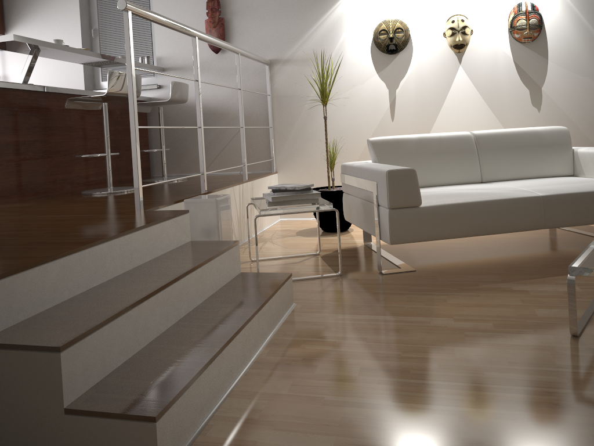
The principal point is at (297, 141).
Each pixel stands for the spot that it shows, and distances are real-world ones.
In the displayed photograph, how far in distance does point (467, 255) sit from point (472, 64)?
1.87m

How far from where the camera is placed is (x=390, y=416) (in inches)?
54.8

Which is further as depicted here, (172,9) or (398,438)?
(172,9)

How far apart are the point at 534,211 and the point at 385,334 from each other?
4.26 feet

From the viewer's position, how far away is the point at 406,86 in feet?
14.5

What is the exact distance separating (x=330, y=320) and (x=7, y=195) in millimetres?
2375

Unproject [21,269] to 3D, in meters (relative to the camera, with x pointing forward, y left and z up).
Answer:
(1.45, 0.79, -0.37)

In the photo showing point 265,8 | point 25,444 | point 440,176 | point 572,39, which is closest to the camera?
point 25,444

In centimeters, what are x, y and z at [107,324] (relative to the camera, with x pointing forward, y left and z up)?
(142, 53, -51)

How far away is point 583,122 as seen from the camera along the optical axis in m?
4.08

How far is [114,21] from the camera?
17.4 feet

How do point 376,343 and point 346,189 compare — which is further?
point 346,189

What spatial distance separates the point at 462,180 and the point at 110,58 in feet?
9.53

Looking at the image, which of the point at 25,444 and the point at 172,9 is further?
the point at 172,9

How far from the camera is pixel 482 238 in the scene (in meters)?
3.47

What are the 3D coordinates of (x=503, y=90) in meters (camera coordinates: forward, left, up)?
(4.23, -1.72, 0.42)

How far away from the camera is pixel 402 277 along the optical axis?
267 centimetres

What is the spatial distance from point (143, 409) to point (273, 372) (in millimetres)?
569

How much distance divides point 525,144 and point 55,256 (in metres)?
2.99

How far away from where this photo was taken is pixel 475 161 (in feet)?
11.0

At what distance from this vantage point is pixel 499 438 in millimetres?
1266

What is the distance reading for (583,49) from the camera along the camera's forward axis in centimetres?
407

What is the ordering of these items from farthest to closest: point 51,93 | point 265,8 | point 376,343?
point 265,8, point 51,93, point 376,343
